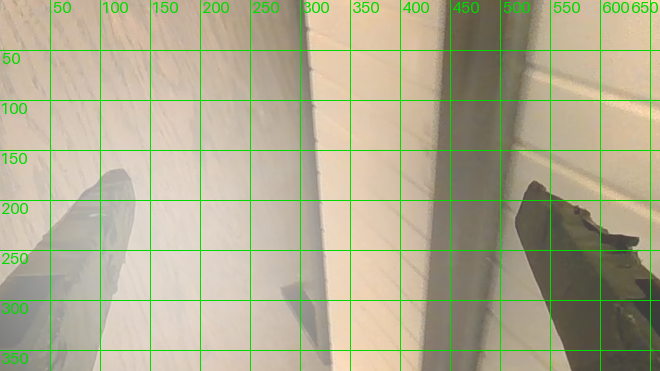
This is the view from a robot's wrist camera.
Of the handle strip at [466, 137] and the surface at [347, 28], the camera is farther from the surface at [347, 28].
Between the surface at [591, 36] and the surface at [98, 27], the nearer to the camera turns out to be the surface at [591, 36].
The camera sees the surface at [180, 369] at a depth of 48.0 cm.
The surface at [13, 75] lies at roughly 31.9 cm from the camera.
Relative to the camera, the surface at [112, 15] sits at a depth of 33.4 cm.
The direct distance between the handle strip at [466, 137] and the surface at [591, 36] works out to 4.3 cm.
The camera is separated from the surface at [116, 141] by 36.8 cm.
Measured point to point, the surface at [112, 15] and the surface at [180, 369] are 32.7 cm apart.
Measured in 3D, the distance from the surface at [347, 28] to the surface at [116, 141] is 21.7 cm.
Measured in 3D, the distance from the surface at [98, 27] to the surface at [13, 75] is 6.3 cm.
